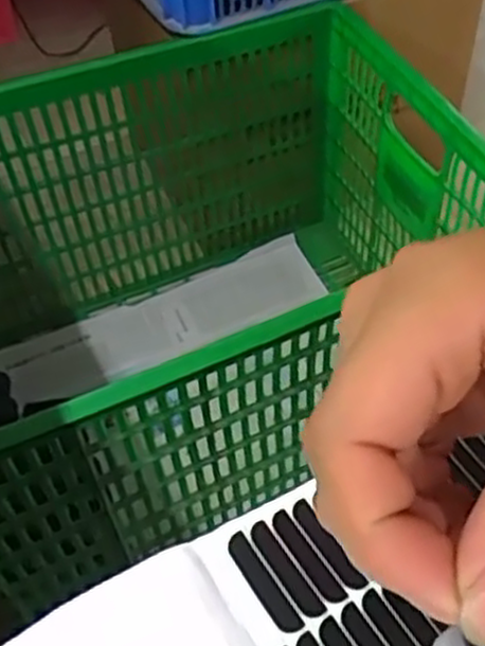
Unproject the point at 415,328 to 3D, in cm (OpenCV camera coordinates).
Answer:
(3.5, 0.1, 15.5)

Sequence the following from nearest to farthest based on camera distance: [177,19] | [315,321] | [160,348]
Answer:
[315,321]
[177,19]
[160,348]

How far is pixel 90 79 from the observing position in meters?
0.930

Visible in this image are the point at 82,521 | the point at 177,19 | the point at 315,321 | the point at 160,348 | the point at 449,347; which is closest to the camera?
the point at 449,347

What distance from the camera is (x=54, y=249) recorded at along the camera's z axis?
3.670ft

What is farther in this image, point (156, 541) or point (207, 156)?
point (207, 156)

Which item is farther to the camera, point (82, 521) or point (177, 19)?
point (177, 19)

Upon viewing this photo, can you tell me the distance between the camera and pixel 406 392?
15.4 centimetres

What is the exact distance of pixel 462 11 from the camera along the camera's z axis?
107.0 cm

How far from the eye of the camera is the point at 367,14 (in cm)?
101.3

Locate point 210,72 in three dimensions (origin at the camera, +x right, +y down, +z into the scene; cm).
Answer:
(-4.1, -32.0, 98.9)

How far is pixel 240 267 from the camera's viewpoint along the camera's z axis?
4.087 feet

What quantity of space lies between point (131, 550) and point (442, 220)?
52.0 centimetres

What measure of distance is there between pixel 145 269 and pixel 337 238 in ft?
0.992

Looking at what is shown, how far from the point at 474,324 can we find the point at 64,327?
42.05 inches

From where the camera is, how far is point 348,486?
0.152 metres

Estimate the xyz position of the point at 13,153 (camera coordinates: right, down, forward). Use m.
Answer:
(-0.272, -0.206, 0.975)

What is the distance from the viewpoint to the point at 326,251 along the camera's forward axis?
124.4cm

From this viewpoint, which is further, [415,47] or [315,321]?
[415,47]

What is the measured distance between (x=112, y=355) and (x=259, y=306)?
8.83 inches

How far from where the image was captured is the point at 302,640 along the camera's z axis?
9.86 inches

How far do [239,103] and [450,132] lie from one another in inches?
13.20

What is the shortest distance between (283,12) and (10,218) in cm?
44.3
